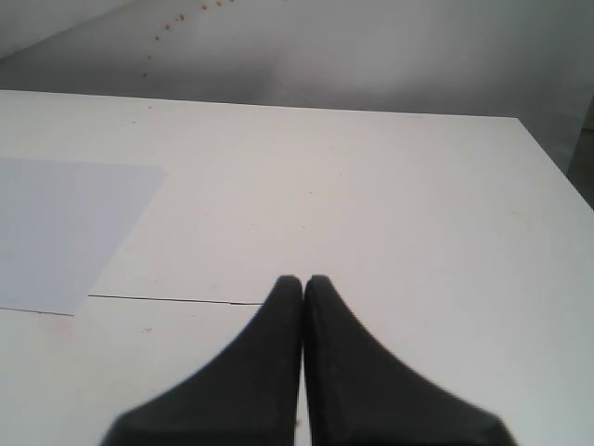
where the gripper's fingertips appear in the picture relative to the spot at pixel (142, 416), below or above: Above.
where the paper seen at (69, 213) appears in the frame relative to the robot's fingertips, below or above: Above.
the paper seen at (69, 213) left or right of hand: Left.
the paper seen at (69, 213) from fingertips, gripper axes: Left by 0.213 m, down by 0.087 m, forward by 0.308 m.
